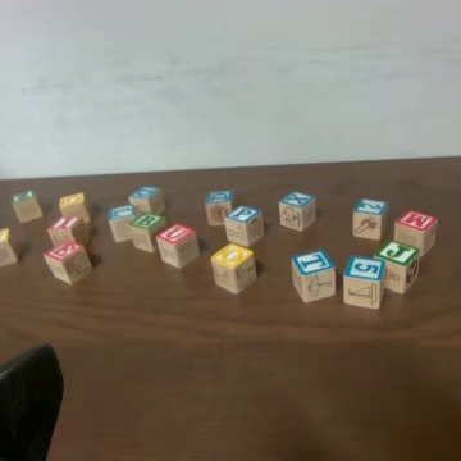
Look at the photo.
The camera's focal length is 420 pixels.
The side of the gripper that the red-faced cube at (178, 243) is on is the left.
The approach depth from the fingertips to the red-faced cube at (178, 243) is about 11.6 in.
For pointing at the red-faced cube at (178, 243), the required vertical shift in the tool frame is down.
